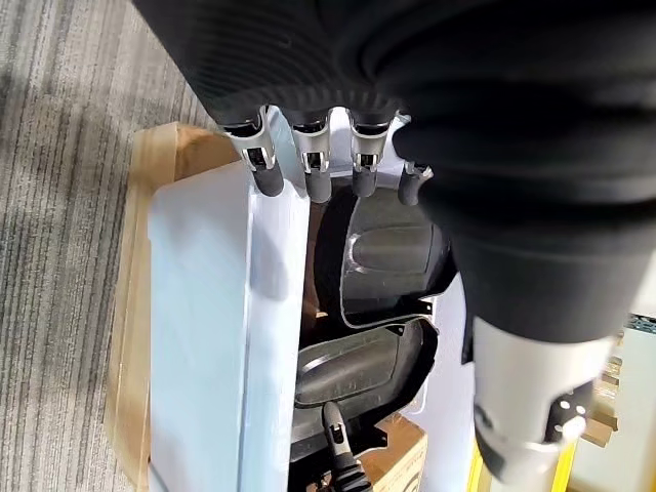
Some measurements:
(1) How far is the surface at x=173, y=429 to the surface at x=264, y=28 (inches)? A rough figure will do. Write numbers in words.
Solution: Fourteen inches
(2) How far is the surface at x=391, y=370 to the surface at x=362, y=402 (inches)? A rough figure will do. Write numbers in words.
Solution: Two inches
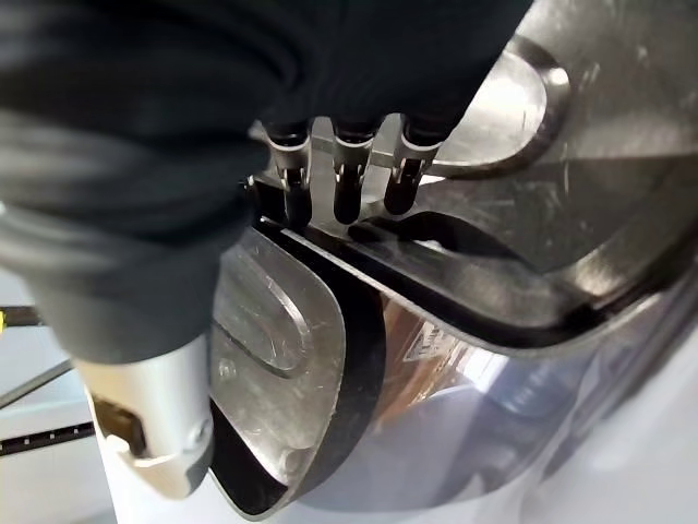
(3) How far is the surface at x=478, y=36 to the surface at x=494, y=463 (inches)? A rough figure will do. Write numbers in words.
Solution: Eight inches
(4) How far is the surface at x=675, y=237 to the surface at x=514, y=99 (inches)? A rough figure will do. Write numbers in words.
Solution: Four inches
